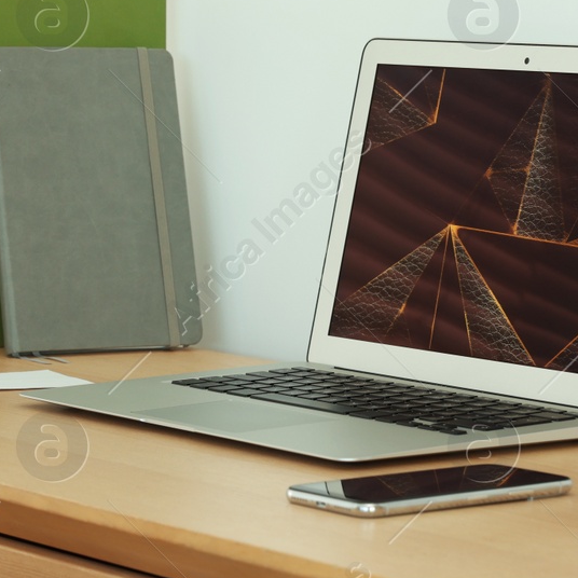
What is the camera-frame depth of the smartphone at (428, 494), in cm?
94.7
